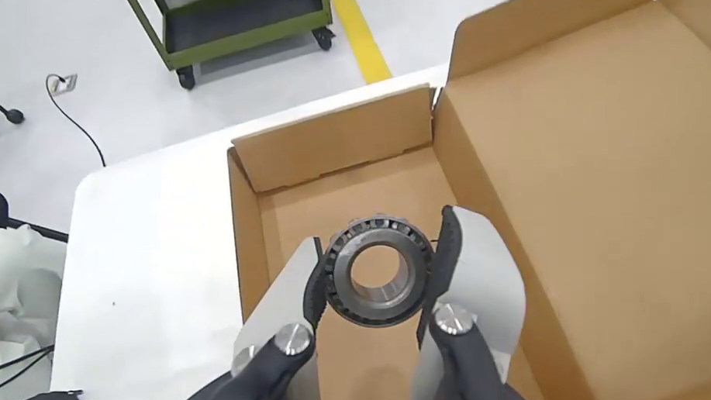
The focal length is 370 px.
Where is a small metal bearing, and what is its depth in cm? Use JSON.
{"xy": [377, 306], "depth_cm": 12.5}
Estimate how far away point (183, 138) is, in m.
1.274
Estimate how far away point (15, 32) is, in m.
1.792
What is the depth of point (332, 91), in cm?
128.5
